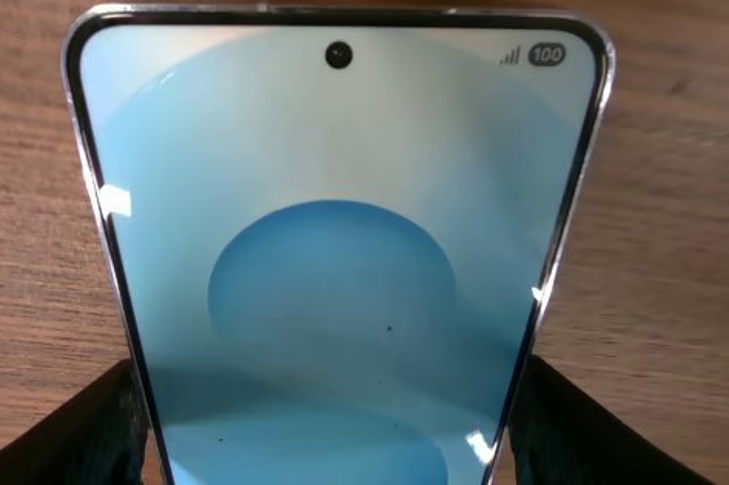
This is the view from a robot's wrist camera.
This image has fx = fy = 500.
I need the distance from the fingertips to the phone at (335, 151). I'd put it at 0.051 metres.
